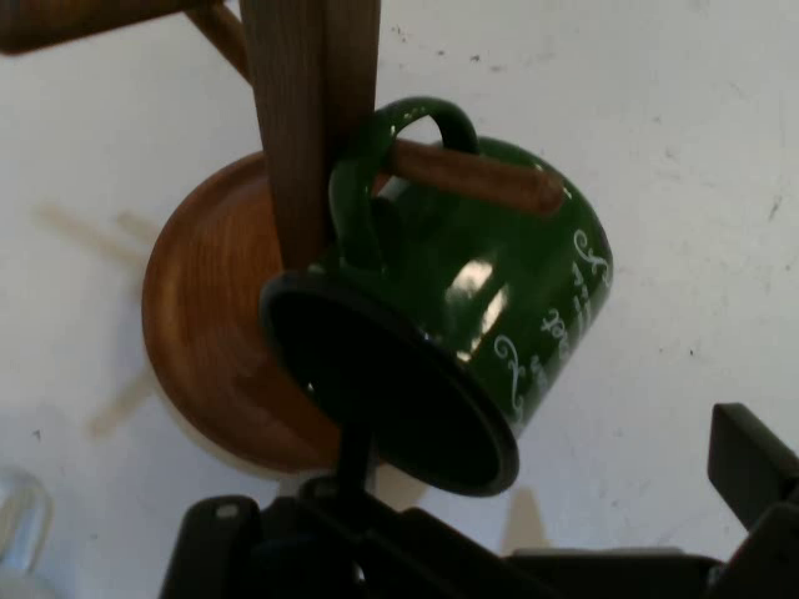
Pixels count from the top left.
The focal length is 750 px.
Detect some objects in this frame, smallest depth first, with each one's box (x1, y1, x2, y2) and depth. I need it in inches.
wooden mug tree: [0, 0, 563, 470], 6.4 in
green enamel mug: [260, 97, 613, 495], 7.3 in
clear glass mug: [0, 467, 57, 599], 11.6 in

